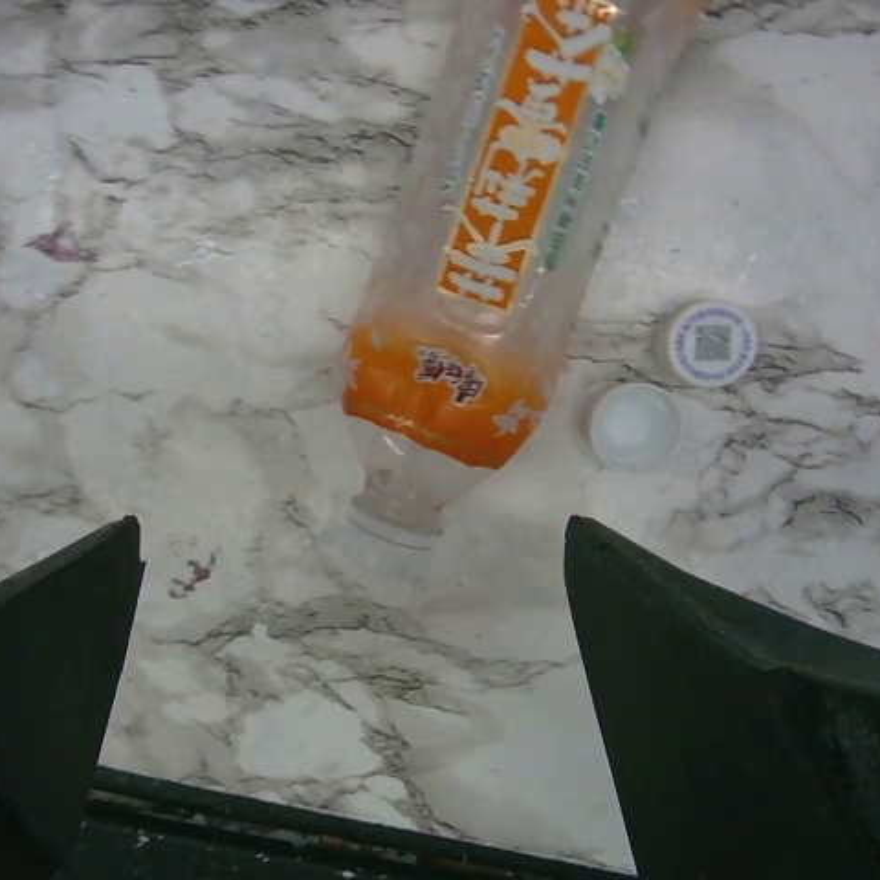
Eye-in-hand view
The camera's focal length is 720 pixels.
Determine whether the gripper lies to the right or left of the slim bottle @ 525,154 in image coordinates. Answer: Left
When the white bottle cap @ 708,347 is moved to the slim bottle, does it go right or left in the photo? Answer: Left
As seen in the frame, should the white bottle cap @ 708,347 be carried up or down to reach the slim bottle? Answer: Up
